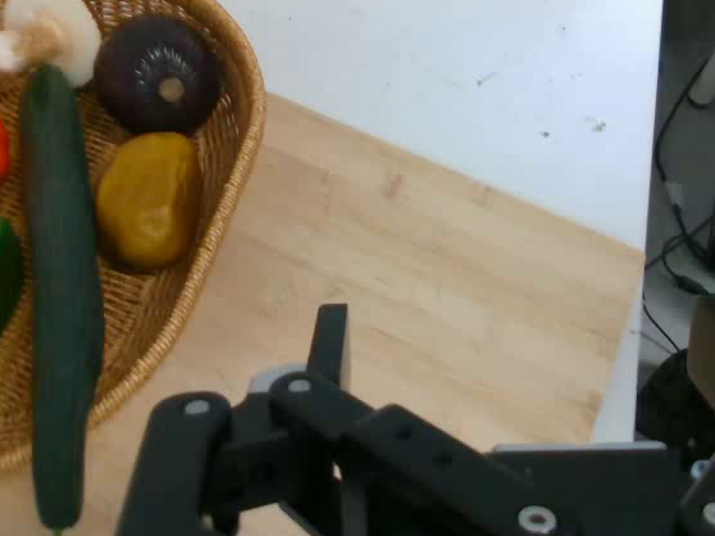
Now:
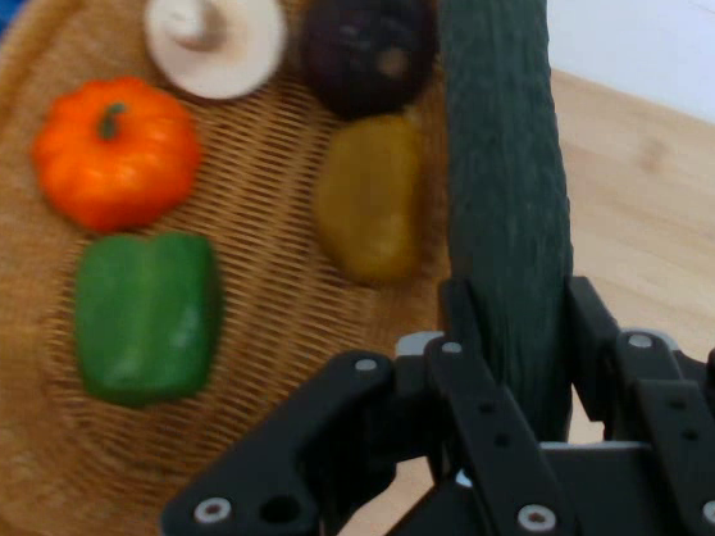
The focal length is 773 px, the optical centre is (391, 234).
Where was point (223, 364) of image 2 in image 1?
[12, 331]
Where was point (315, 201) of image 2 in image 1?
[97, 194]
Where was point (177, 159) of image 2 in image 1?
out of view
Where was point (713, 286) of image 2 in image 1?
[427, 286]
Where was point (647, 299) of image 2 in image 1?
[375, 293]
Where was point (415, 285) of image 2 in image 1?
[184, 271]
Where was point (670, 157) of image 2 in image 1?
[407, 188]
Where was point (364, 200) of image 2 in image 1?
[139, 196]
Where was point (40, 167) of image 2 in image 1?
out of view
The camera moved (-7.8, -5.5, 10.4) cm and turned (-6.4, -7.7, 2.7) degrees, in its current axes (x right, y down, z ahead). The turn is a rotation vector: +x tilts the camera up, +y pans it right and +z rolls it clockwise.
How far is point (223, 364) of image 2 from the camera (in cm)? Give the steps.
Match in image 1: (12, 331)
Lens distortion: small
Corrected for the turn = (12, 331) rotated by (6.4, 7.7, -2.7) degrees = (139, 255)
Disparity in y = 255 - 364 = -109 px
Pixels from centre = 255 - 234 = 21 px
Depth = (focal length × move down - pixels from centre × move ahead) / disparity = (773 × (-5.5) - 21 × 10.4) / (-109) = (-4251.5 - 218.4) / (-109) = -4469.9 / (-109) = 41.0 cm
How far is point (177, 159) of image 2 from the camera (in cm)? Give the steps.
Match in image 1: out of view, so can't triangulate
Estimated depth ≈ 41.1 cm
